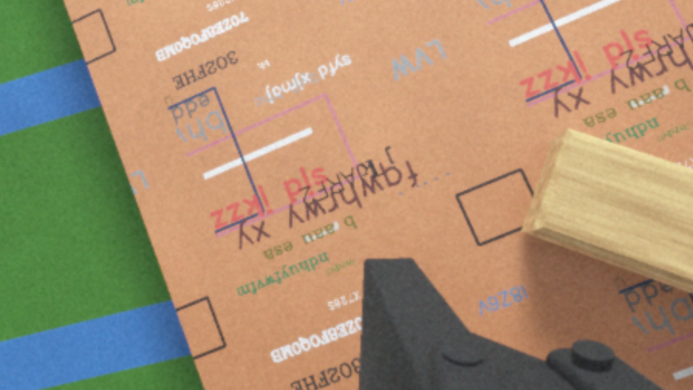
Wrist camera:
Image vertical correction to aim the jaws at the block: up
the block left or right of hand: right
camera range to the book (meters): 0.153
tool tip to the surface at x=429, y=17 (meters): 0.077
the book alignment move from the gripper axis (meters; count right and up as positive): +0.045, +0.039
